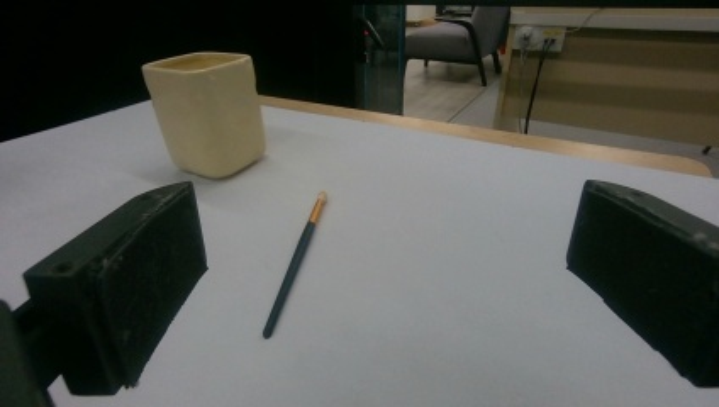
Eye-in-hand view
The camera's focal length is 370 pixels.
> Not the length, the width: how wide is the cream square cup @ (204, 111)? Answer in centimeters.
Best guess: 10.0 centimeters.
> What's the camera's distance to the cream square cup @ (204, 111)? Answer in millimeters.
340 millimeters.
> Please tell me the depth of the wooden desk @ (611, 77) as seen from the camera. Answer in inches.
It's roughly 51.7 inches from the lens.
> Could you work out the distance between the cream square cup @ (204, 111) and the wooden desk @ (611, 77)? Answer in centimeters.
approx 147.8 centimeters
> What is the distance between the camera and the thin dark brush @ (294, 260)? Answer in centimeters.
I'd say 26.4 centimeters.
